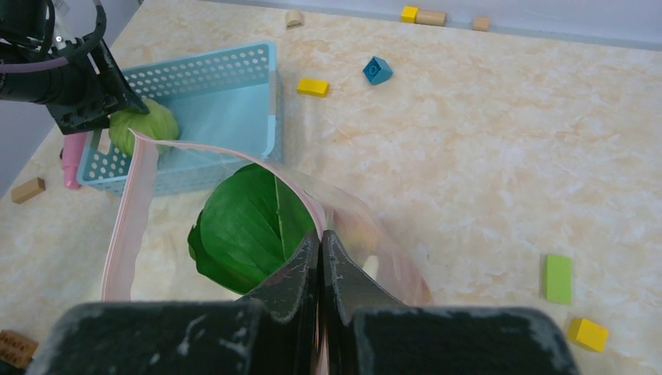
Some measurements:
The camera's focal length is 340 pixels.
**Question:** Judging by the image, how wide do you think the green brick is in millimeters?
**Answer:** About 31 millimeters.

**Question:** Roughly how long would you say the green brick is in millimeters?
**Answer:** About 55 millimeters.

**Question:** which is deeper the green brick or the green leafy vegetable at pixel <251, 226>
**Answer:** The green brick.

